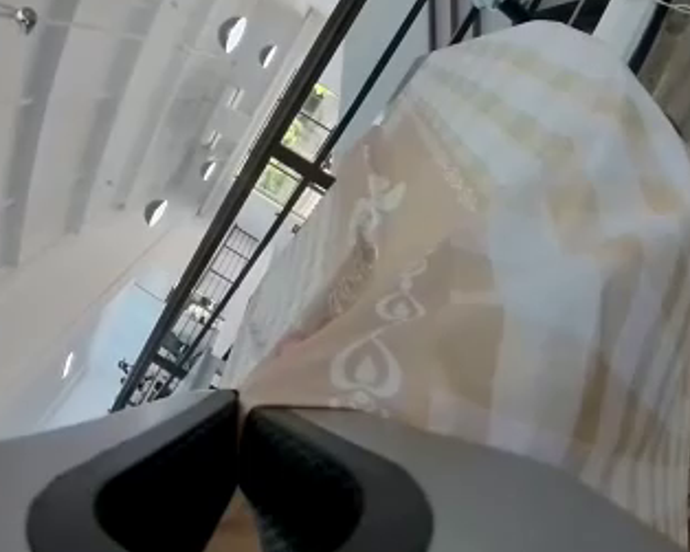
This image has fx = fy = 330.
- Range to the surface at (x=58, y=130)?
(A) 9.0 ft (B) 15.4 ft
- A
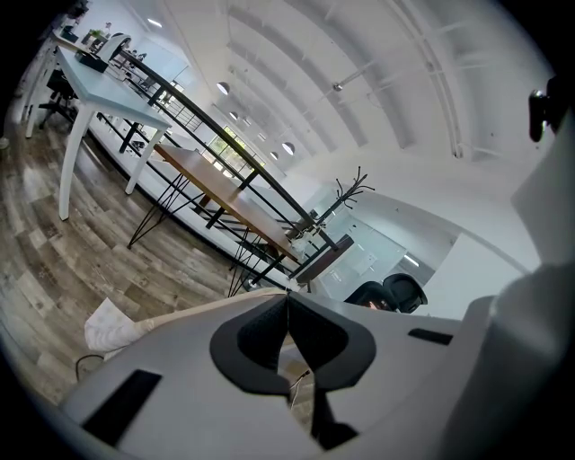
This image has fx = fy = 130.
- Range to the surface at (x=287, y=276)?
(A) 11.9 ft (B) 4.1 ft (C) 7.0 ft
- C
